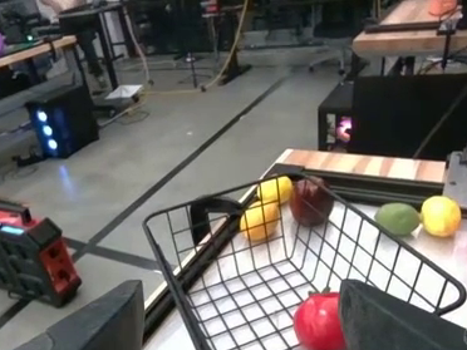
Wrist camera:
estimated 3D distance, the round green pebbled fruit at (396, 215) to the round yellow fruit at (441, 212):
57 mm
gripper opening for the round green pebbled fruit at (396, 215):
55 mm
